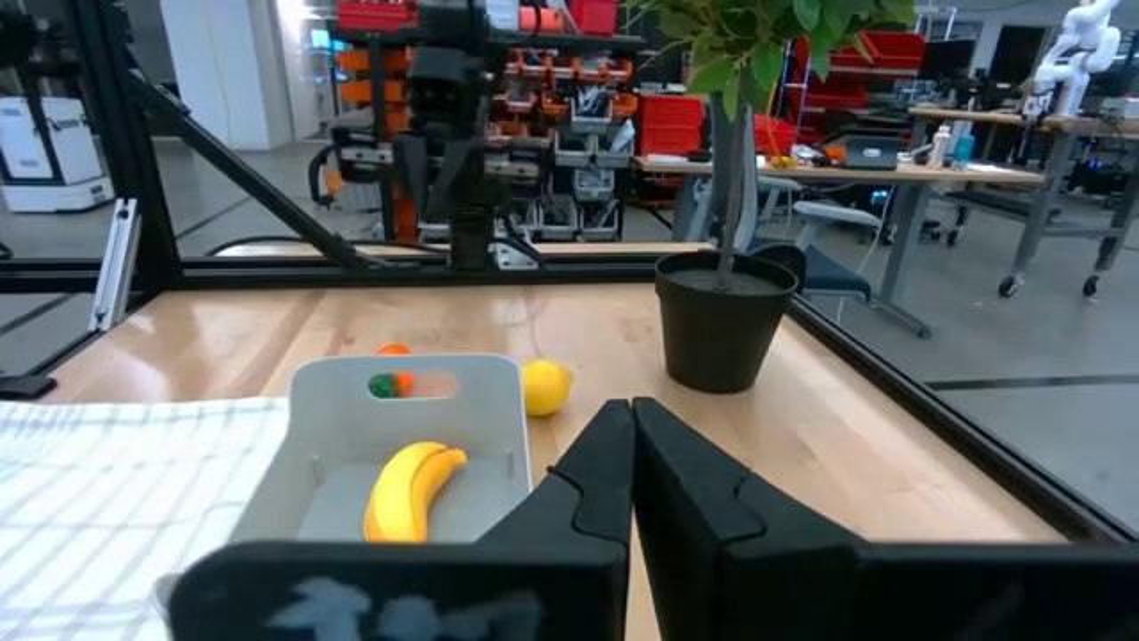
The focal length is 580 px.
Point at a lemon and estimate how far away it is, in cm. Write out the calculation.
Position in the image: (547, 380)
Endpoints: (547, 360), (547, 415)
Size in the image = 415 - 360 = 55 px
Actual size ≈ 4.2 cm
Depth = focal length × actual size / size in the image = 580 × 4.2 / 55 = 44.3 cm
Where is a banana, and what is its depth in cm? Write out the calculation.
Position in the image: (420, 465)
Endpoints: (379, 478), (429, 503)
Size in the image = √((429 - 379)² + (503 - 478)²) = 56 px
Actual size ≈ 3.1 cm
Depth = focal length × actual size / size in the image = 580 × 3.1 / 56 = 32.1 cm
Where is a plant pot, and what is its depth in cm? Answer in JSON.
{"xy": [718, 323], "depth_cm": 45.9}
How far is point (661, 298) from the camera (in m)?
0.494
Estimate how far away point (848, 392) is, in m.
0.507
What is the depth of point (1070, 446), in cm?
202.8
